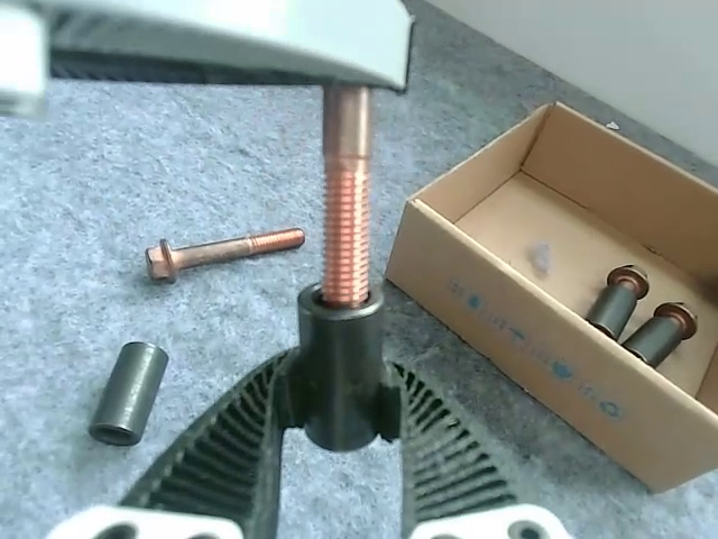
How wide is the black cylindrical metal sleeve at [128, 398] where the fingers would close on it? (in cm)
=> 1.7
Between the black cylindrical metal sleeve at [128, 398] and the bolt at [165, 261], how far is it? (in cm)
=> 6.5
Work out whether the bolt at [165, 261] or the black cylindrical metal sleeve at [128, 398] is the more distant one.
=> bolt
